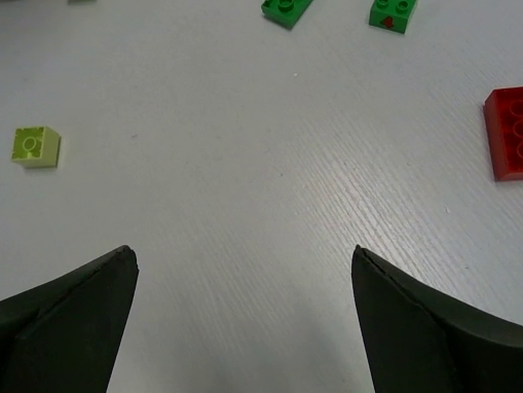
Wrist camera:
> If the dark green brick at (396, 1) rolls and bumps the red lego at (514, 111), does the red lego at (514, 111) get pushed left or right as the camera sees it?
Right
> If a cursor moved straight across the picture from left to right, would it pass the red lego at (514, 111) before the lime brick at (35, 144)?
No
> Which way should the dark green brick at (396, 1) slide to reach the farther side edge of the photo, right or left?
Left
